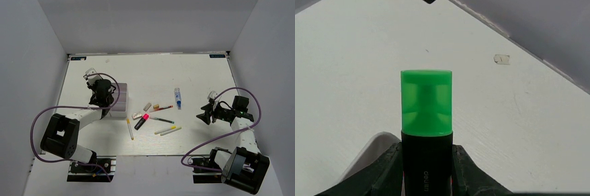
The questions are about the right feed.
Operator: Distance, please: fingertips to the green cap at (427, 103). Measure in m. Just the number.
Robot: 0.036
